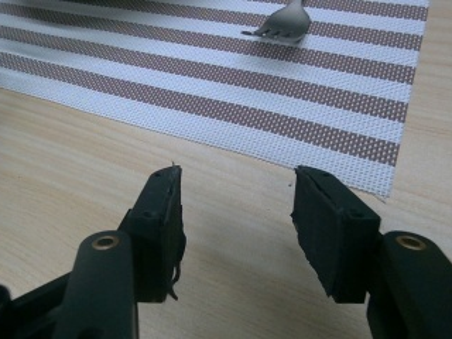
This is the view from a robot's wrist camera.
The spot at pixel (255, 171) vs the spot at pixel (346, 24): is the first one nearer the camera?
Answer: yes
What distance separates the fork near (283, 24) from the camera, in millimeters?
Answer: 168 mm
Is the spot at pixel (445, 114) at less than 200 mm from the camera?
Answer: yes
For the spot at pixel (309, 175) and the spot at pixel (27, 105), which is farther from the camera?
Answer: the spot at pixel (27, 105)
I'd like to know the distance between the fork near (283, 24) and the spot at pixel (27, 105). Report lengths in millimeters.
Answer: 151 mm
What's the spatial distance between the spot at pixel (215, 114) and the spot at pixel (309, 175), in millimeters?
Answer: 72 mm
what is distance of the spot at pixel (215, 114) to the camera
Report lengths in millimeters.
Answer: 150 mm
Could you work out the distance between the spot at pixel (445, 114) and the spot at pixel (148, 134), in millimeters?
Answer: 133 mm
